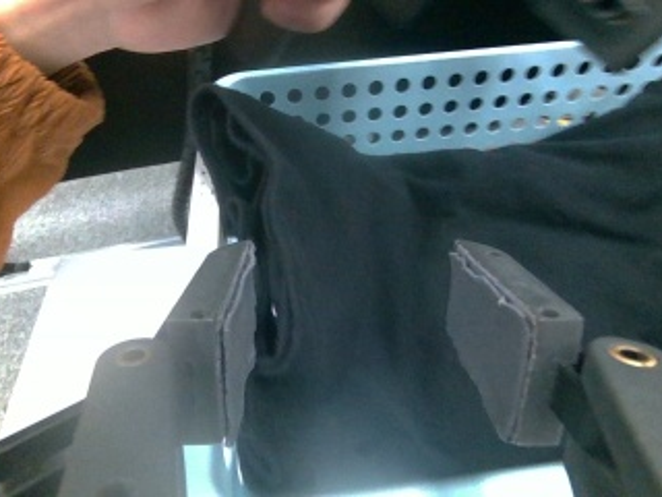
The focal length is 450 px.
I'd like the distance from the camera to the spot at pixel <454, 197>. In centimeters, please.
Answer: 24.5
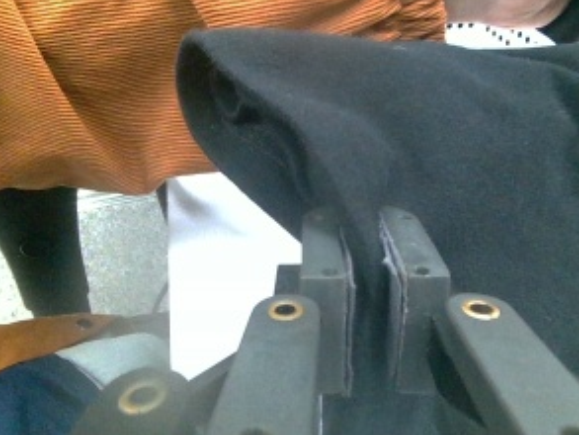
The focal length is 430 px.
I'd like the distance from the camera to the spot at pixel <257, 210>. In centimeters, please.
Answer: 32.0
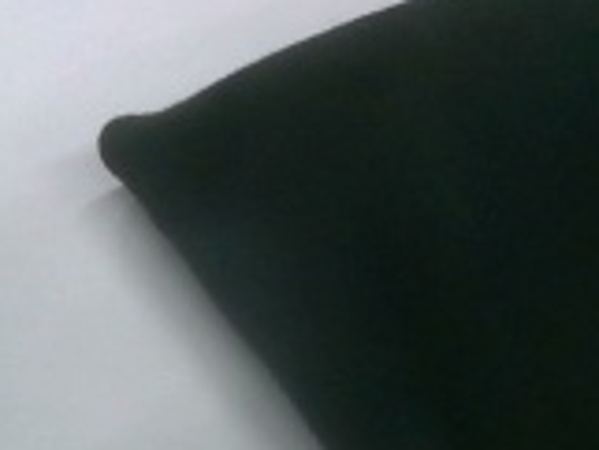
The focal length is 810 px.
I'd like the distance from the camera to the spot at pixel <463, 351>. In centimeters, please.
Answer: 17.3
